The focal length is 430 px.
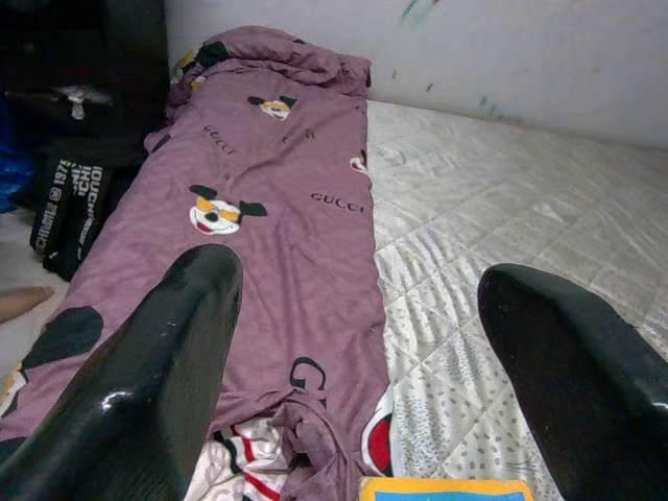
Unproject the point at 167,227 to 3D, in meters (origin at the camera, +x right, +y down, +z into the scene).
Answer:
(-0.254, -0.033, 0.639)

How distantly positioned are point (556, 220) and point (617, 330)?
0.95 m

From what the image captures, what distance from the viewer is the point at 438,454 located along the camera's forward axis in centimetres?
44.9

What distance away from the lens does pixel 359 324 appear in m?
0.54

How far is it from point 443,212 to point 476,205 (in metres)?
0.10

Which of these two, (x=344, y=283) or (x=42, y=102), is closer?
(x=344, y=283)

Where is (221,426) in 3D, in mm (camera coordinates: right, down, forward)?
(-97, 151, 359)

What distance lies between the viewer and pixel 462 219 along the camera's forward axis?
33.00 inches

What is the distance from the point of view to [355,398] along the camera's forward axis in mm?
453

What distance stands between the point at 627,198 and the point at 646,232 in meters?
0.17

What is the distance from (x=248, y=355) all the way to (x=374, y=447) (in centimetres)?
16.6

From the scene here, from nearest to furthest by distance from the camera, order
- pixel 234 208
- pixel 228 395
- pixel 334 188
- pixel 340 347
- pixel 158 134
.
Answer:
1. pixel 228 395
2. pixel 340 347
3. pixel 234 208
4. pixel 334 188
5. pixel 158 134

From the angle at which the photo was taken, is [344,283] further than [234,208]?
No

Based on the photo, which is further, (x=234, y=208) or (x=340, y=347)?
(x=234, y=208)

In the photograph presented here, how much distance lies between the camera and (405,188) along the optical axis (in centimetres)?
89.3

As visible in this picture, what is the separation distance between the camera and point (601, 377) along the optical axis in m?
0.06

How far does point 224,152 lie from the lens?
2.708 ft

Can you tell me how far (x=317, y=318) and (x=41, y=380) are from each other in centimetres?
29.5

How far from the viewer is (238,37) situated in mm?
1154

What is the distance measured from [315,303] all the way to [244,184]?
1.009 ft

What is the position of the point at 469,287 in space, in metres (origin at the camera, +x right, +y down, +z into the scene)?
(0.212, 0.062, 0.672)

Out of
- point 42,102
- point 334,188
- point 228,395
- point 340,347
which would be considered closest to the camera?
point 228,395

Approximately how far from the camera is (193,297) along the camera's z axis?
0.240 ft
